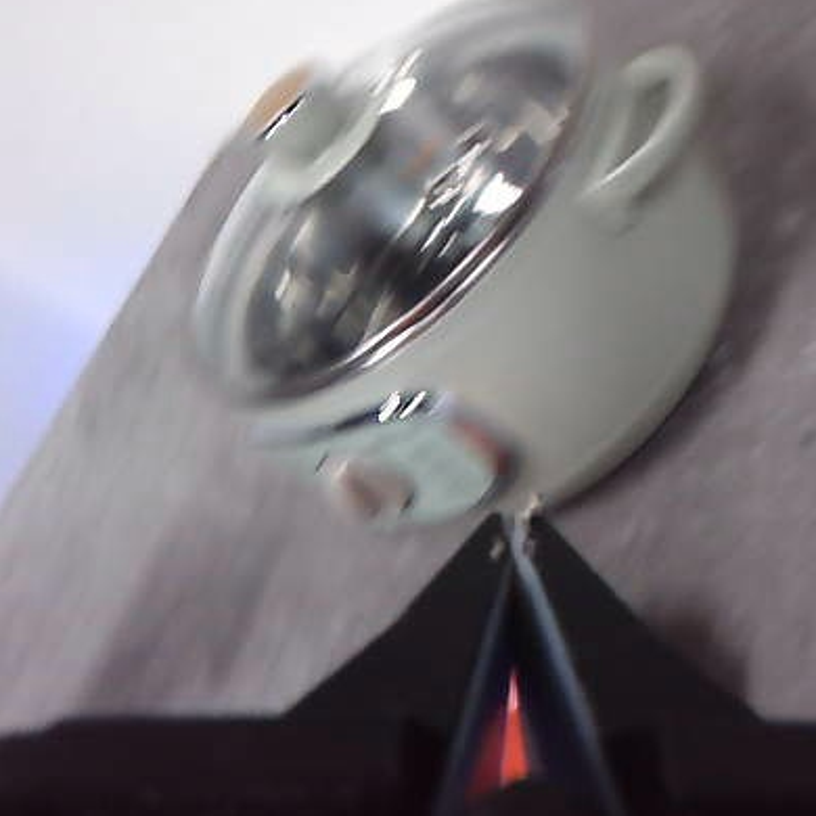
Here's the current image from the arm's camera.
For the pot, the width is 263 millimetres.
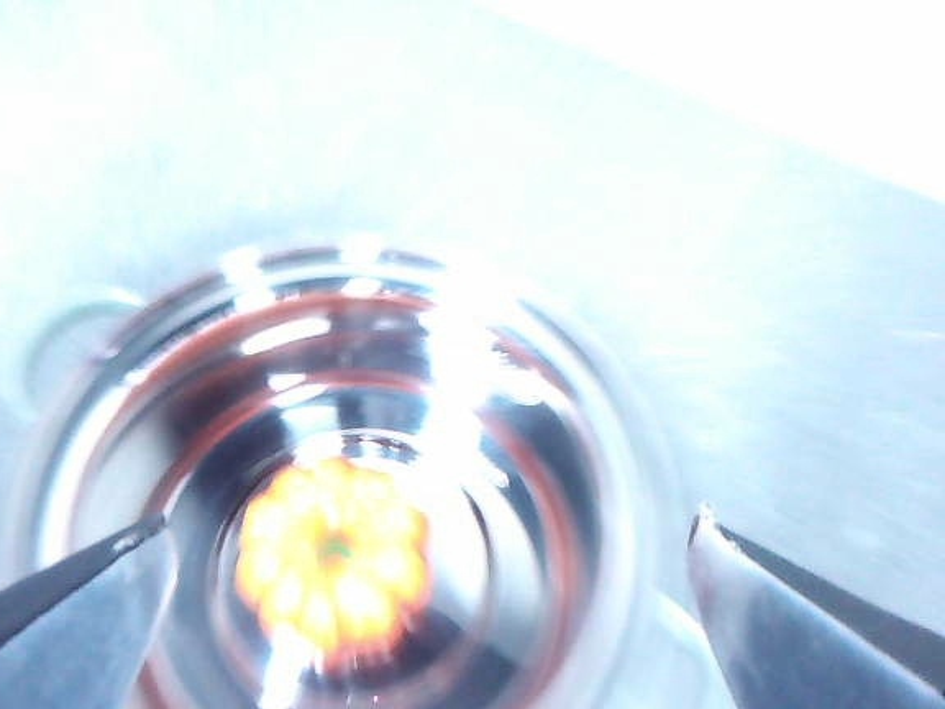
For the orange pumpkin, the width is 72 millimetres.
